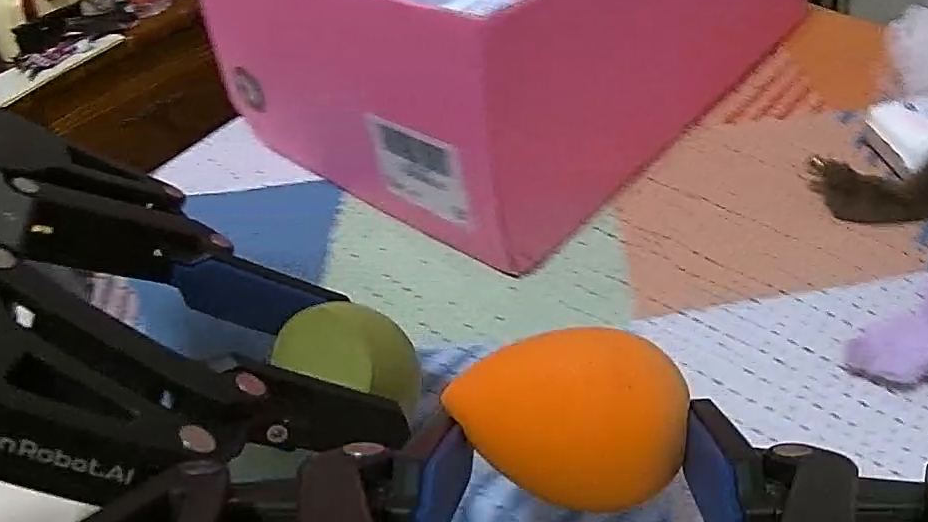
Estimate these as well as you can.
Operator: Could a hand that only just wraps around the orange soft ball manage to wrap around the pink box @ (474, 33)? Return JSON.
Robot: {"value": "no"}
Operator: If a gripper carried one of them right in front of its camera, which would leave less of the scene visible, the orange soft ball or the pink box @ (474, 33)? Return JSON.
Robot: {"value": "the pink box"}
